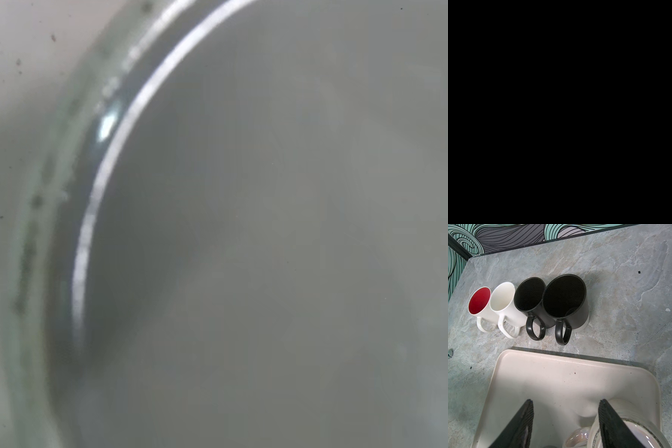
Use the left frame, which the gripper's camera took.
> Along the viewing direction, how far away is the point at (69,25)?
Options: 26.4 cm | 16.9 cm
16.9 cm
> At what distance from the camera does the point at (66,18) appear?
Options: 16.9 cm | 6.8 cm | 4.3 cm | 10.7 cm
16.9 cm
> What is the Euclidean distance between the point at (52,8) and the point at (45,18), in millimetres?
4 mm
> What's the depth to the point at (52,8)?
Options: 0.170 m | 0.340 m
0.170 m
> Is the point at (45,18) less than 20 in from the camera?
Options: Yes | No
Yes
